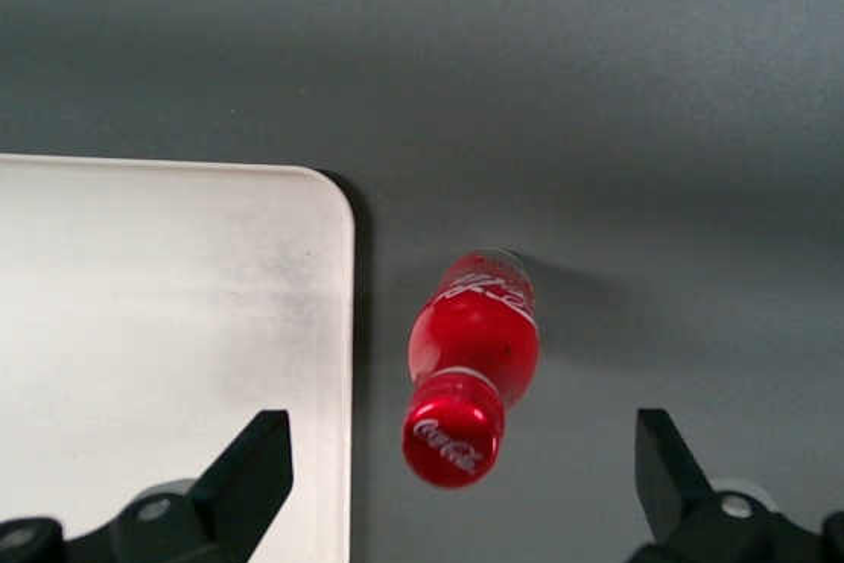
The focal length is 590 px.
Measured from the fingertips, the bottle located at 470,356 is 0.039 m away.
